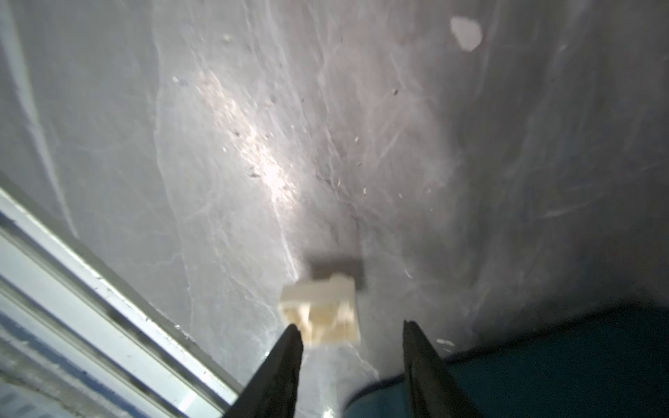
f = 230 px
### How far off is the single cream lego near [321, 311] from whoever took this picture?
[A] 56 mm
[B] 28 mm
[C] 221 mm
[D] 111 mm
[D] 111 mm

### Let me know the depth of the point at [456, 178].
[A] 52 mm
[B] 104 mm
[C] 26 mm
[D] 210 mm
[B] 104 mm

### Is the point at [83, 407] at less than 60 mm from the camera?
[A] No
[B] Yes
[A] No

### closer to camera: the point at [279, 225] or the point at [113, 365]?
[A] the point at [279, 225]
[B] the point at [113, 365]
[A] the point at [279, 225]

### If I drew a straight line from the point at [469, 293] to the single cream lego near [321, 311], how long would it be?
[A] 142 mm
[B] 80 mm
[B] 80 mm

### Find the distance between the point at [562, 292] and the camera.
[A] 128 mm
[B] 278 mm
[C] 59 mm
[A] 128 mm

